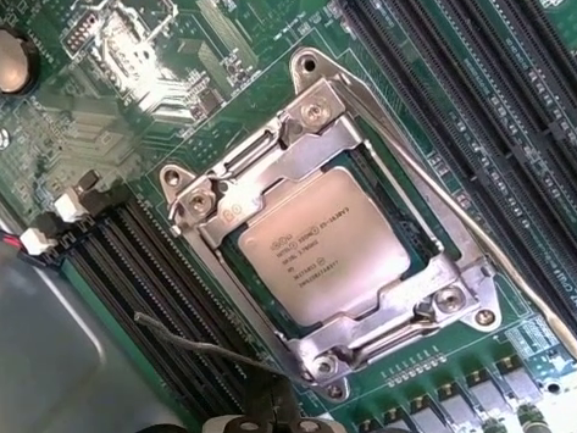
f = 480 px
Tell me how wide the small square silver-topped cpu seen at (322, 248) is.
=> 4.3 cm
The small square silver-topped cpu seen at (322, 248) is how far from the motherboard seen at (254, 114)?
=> 4.7 cm
